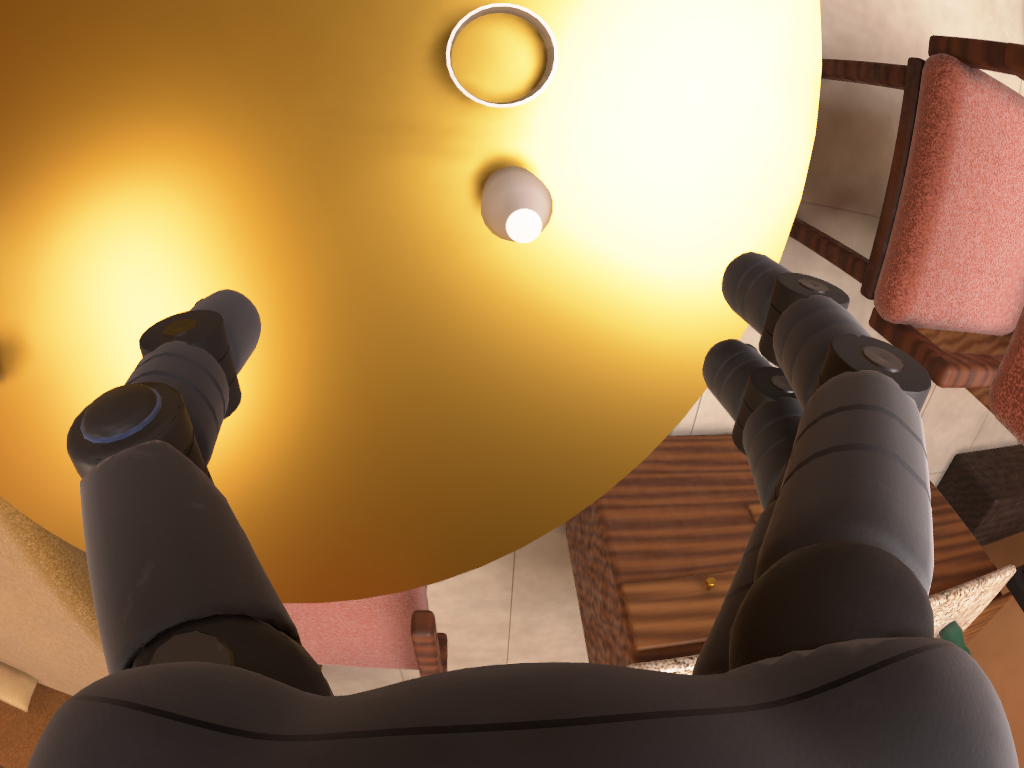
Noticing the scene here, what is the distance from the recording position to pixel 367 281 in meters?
0.490

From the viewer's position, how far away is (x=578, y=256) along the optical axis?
1.609ft

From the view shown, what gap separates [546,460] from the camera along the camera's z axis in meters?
0.626

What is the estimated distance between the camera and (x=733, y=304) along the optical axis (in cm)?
14.5

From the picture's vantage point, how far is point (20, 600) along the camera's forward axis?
4.083ft

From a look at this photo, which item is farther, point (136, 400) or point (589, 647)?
point (589, 647)

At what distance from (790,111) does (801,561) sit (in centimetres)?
52.3

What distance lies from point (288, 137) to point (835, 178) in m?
1.384

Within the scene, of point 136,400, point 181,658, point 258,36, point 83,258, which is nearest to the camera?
point 181,658

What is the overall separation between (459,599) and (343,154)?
6.377 ft

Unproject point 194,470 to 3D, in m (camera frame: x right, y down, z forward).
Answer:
(-0.054, 0.015, 0.077)

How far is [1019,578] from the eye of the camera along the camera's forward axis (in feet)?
4.401

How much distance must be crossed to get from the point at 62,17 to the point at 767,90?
0.712 m

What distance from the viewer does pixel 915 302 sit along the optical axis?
792mm

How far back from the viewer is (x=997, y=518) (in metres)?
1.627

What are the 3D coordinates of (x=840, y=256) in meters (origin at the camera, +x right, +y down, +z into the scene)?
(0.749, -0.291, 1.009)

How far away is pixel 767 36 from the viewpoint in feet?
1.227

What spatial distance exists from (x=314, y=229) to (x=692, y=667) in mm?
1004

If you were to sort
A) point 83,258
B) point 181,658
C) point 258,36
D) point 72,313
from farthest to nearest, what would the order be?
point 72,313, point 83,258, point 258,36, point 181,658

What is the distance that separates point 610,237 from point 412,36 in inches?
10.25

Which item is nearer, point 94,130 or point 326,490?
point 94,130

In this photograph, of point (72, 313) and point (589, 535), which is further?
point (589, 535)

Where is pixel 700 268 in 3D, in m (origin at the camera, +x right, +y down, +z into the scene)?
(0.193, -0.118, 0.503)
